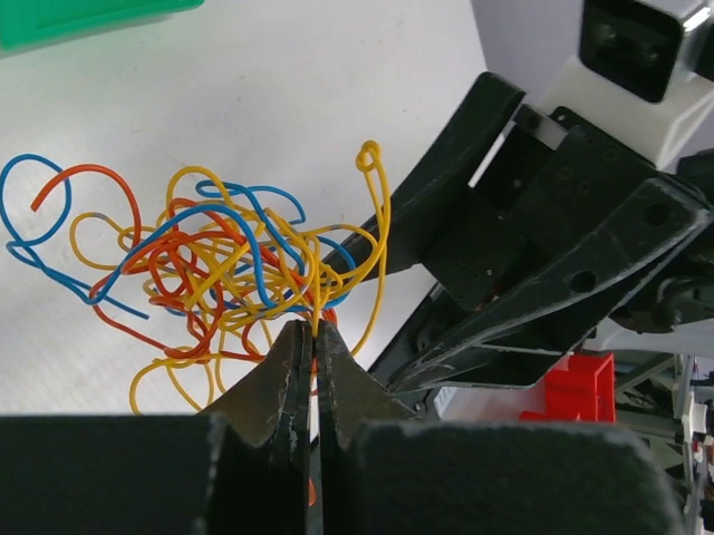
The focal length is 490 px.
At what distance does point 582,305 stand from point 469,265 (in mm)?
50

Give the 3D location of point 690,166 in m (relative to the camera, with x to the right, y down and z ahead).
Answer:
(0.158, -0.048, 0.241)

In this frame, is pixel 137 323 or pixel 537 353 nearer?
pixel 537 353

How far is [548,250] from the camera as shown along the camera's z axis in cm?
21.7

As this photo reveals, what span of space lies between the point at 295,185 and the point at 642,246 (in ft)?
0.827

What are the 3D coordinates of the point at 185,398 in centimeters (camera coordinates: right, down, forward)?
(-10.8, 8.2, 29.6)

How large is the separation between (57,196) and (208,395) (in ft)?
0.496

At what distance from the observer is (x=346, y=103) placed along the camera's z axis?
1.370 ft

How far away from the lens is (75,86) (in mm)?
245

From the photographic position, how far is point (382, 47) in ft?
1.500

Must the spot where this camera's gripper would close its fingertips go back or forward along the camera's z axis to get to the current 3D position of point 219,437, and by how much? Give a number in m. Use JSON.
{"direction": "back", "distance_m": 0.116}

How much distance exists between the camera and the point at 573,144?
209 millimetres

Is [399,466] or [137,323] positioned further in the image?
[137,323]

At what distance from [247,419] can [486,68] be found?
27.62 inches

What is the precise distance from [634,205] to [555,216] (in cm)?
3.9

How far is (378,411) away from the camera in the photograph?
0.080 meters

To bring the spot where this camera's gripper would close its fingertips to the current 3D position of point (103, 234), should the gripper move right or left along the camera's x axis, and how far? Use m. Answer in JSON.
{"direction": "left", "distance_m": 0.127}

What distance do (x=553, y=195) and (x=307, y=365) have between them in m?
0.154

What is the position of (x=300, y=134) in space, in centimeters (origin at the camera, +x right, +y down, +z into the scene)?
(-4.5, -10.4, 37.6)

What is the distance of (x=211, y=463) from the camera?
0.102ft

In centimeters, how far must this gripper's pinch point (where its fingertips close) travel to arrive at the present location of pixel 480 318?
6.5

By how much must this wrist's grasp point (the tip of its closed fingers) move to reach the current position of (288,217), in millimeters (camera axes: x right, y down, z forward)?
(-40, -58, 217)

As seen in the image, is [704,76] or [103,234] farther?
[103,234]

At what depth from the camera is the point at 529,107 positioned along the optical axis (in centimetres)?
21.6

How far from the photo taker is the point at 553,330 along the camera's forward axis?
0.670 feet

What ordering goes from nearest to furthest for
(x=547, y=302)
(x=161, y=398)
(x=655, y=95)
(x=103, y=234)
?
1. (x=547, y=302)
2. (x=655, y=95)
3. (x=103, y=234)
4. (x=161, y=398)

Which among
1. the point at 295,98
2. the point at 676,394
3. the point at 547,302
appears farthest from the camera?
the point at 676,394
